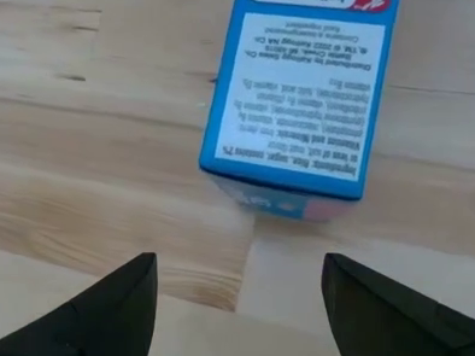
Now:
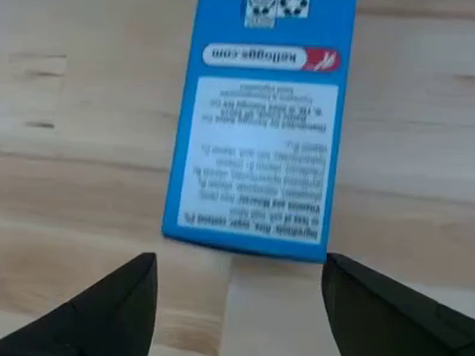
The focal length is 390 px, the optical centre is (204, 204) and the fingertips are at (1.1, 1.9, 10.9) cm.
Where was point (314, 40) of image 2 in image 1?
out of view
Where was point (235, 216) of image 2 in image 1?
[273, 150]
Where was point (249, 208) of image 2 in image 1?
[288, 143]
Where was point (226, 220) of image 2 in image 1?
[263, 154]
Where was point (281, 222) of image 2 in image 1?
[320, 157]
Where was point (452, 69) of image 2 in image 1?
out of view
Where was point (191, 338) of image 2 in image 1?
[209, 293]
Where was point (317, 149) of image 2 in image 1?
[360, 87]
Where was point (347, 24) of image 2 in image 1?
out of view
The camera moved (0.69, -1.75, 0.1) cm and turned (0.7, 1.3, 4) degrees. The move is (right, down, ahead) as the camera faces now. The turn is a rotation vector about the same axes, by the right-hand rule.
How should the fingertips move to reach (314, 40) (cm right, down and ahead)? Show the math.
Match in image 1: out of view, so can't triangulate
Estimated depth ≈ 10.5 cm
Right of the camera = (x - centre x) * depth / focal length = (314 - 204) * 10.5 / 390 = 3.0 cm
Down from the camera = (y - centre y) * depth / focal length = (40 - 204) * 10.5 / 390 = -4.4 cm
Offset = (right, down, depth) - fingertips = (3.0, -4.4, 10.5) - (1.1, 1.9, 10.9) = (1.9, -6.3, -0.4) cm
Would the fingertips close on that exact spot? no
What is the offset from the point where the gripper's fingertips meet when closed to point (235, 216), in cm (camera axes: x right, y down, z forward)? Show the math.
Match in image 1: (273, 150)
Lens distortion: small
With the camera's turn undone = (273, 150) rotated by (-0.7, -1.3, -4) degrees = (260, 151)
Parallax in y = 151 - 216 = -65 px
Pixels from centre = 151 - 204 = -53 px
Depth = (focal length * move down - pixels from centre * move ahead) / parallax = (390 * (-1.75) - (-53) * 0.1) / (-65) = (-682.5 - (-5.3)) / (-65) = -677.2 / (-65) = 10.4 cm
Right of the camera = (x - centre x) * depth / focal length = (235 - 204) * 10.4 / 390 = 0.8 cm
Down from the camera = (y - centre y) * depth / focal length = (216 - 204) * 10.4 / 390 = 0.3 cm
Offset = (right, down, depth) - fingertips = (0.8, 0.3, 10.4) - (1.1, 1.9, 10.9) = (-0.3, -1.6, -0.5) cm
Would the fingertips close on that exact spot? maybe
